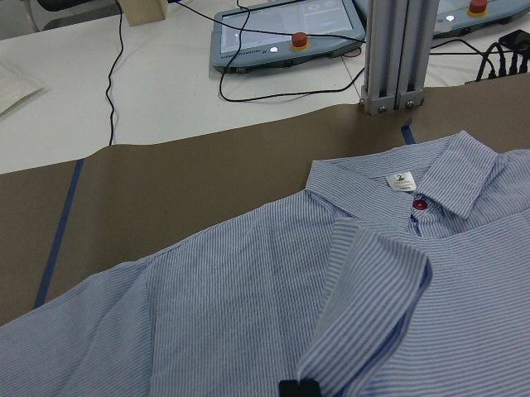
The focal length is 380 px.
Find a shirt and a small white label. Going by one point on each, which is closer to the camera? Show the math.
Shirt: pixel (359, 289), depth ≈ 18.2 cm
Small white label: pixel (402, 182), depth ≈ 38.7 cm
Comparison: 18.2 < 38.7
Answer: shirt
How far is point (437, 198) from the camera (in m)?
0.357
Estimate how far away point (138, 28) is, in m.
0.945
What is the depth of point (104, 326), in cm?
33.9
